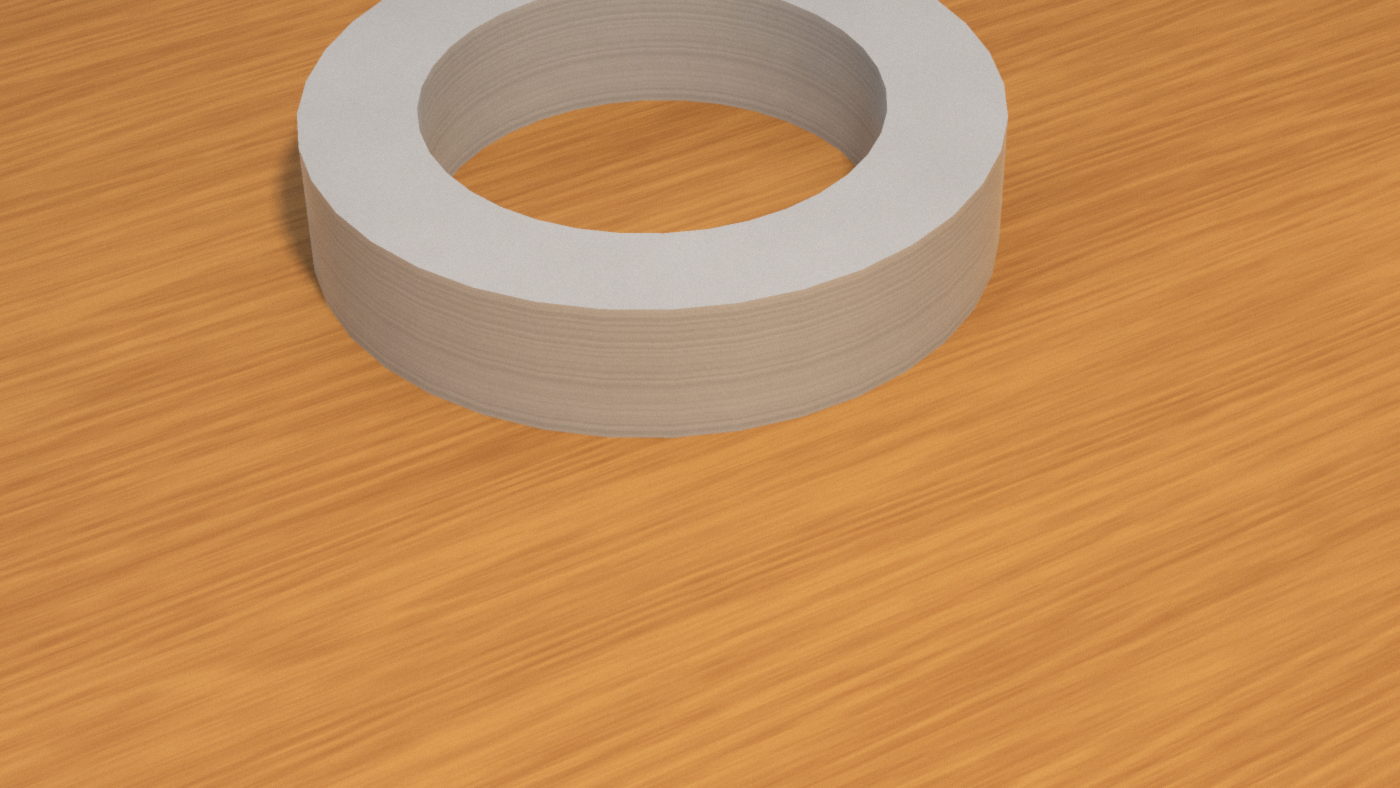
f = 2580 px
(1) How do the spot at (1012, 92) and the spot at (522, 309) compare, which is closer to the camera?
Solution: the spot at (522, 309)
(2) Tell me how far into the scene the spot at (745, 293) sits, measured from the camera.
Solution: 37.6 cm
(3) So how far is the spot at (522, 309) from the spot at (1158, 339)?
Solution: 10.2 cm
(4) Work out how far the spot at (778, 28) is from the spot at (63, 275).
Solution: 12.8 cm
(5) Give the depth of the spot at (63, 275) relative to the camera.
Solution: 42.3 cm
(6) Determine the distance from the spot at (663, 430) to the spot at (1012, 92).
Solution: 11.4 cm
